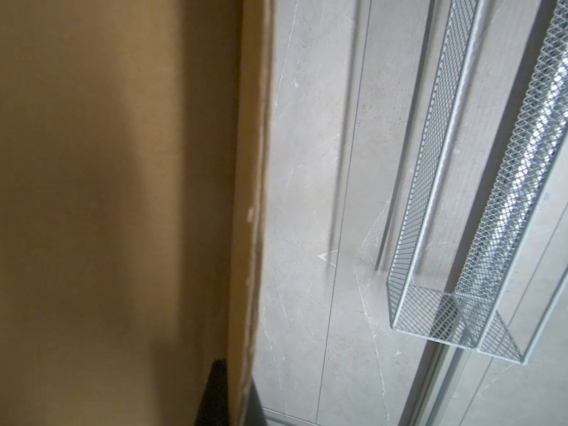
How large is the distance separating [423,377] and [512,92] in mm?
447

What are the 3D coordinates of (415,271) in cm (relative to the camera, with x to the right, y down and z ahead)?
(19.8, 8.7, 46.2)

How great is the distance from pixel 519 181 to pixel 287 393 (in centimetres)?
56.4

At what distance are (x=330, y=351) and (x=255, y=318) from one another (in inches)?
21.55

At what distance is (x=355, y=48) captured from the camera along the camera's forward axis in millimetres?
364

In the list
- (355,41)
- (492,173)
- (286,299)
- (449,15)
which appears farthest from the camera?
(286,299)

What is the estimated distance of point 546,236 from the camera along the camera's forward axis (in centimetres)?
41.9

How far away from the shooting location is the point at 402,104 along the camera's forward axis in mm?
381

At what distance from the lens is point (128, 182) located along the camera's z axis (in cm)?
8.3

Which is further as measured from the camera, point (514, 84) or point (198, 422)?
point (514, 84)

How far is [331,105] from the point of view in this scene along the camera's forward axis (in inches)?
15.35

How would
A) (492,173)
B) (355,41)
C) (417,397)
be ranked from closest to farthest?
(355,41), (492,173), (417,397)

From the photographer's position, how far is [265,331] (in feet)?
1.847

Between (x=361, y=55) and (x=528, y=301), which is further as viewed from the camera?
(x=528, y=301)

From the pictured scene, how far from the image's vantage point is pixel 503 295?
458 mm

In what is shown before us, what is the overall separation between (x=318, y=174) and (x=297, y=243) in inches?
4.67

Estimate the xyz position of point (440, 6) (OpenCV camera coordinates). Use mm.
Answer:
(167, -212, 343)

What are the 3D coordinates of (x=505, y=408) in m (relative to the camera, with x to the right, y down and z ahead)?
(0.372, 0.316, 0.534)

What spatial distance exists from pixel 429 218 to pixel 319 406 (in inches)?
18.31

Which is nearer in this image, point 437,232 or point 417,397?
point 437,232

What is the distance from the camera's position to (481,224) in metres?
0.409

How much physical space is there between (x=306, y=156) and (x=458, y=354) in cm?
38.1

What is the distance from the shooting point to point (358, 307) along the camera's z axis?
1.658ft
